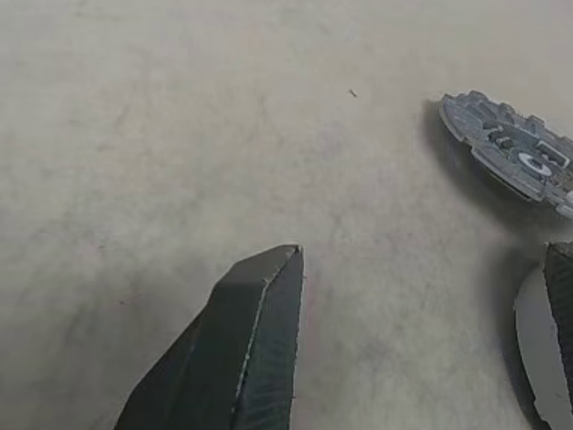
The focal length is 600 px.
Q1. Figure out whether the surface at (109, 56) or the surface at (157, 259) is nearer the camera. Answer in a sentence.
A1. Looking at the surface at (157, 259) and the surface at (109, 56), what sits nearer the lens is the surface at (157, 259).

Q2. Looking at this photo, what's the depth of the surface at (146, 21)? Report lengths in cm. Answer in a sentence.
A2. In camera coordinates, the surface at (146, 21) has a depth of 16.9 centimetres.

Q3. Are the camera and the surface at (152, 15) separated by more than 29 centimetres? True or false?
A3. False

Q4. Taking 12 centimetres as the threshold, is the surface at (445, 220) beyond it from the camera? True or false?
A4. True

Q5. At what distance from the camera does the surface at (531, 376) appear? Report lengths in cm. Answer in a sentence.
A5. Seen from the camera, the surface at (531, 376) lies at a depth of 14.6 centimetres.

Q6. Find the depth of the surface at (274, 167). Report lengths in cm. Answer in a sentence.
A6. The distance between the camera and the surface at (274, 167) comes out to 15.7 centimetres.

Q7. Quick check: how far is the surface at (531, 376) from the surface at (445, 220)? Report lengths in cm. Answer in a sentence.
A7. The real-world distance between the surface at (531, 376) and the surface at (445, 220) is approximately 5.4 centimetres.

